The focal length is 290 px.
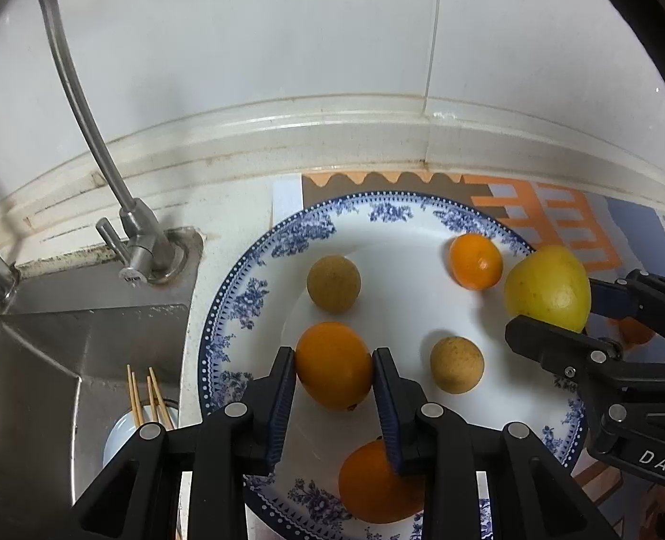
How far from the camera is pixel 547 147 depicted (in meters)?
0.22

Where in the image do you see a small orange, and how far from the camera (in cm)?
[476,261], 14.6 cm

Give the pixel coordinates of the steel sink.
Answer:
[52,363]

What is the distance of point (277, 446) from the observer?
72mm

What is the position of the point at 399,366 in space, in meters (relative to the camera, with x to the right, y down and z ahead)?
(0.033, 0.047, 0.135)

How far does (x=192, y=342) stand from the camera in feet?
0.48

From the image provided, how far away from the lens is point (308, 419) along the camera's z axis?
0.12 metres

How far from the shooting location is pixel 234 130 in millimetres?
205

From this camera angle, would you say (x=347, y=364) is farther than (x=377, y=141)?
No

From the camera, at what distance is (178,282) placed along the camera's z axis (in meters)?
0.19

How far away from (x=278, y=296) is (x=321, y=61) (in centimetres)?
17.2

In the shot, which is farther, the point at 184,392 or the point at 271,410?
the point at 184,392

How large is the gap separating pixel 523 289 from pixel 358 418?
9.7 cm

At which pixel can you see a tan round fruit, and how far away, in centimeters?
(333, 284), 14.0 centimeters

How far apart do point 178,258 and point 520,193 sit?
29.1 cm

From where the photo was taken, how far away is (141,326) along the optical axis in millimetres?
172

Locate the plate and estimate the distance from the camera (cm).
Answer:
[261,292], 15.4 cm

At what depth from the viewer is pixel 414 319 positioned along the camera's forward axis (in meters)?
0.15

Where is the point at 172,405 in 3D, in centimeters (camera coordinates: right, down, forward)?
(-9.4, 7.8, 13.9)

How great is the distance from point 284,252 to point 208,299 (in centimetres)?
5.5

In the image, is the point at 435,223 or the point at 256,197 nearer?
the point at 435,223
